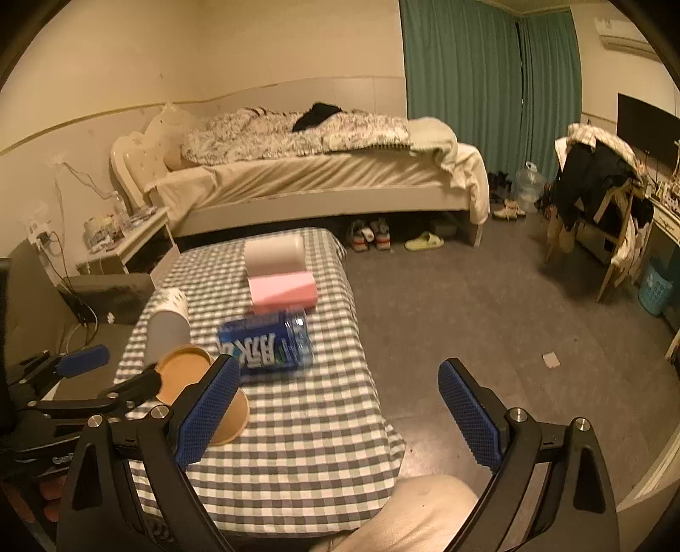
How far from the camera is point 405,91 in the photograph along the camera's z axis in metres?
2.102

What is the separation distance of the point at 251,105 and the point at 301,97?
0.524m

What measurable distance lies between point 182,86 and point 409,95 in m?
2.248

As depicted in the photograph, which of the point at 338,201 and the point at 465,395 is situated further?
the point at 338,201

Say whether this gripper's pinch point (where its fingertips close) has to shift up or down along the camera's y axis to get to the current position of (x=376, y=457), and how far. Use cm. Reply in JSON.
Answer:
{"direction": "down", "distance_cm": 13.5}

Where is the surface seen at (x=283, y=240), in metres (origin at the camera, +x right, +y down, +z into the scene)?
(-0.098, -0.078, 0.445)

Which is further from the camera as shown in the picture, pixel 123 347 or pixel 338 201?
pixel 338 201

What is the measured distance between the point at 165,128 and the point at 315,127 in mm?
1144

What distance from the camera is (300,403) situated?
0.904 ft

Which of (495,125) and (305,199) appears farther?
(495,125)

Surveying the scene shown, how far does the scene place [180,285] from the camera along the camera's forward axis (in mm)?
475

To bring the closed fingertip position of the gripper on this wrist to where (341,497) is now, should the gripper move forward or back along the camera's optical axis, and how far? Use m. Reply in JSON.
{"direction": "forward", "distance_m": 0.058}

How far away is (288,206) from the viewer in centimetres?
128.4

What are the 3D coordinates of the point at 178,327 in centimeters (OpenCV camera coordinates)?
(-22.1, 5.7, 30.8)

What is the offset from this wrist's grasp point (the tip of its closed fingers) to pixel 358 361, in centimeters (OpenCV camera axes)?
(2.2, 5.8, 19.0)

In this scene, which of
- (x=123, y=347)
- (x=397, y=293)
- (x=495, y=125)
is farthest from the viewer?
(x=495, y=125)

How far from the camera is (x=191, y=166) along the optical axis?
1333 mm

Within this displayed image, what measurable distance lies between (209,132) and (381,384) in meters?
1.775

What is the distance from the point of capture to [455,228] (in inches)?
62.70

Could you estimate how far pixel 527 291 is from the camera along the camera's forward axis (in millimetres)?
1125

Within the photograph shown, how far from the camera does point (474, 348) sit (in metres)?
0.910

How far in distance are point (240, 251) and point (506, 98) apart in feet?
11.032

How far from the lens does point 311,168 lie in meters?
1.197

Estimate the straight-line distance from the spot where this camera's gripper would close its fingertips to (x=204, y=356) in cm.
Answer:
17.9

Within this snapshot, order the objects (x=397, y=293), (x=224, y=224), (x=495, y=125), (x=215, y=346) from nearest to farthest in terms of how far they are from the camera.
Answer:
(x=215, y=346) < (x=397, y=293) < (x=224, y=224) < (x=495, y=125)

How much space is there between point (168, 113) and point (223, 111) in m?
0.909

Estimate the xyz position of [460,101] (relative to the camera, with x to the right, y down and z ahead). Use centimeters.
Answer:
(132.6, -202.5, 214.0)
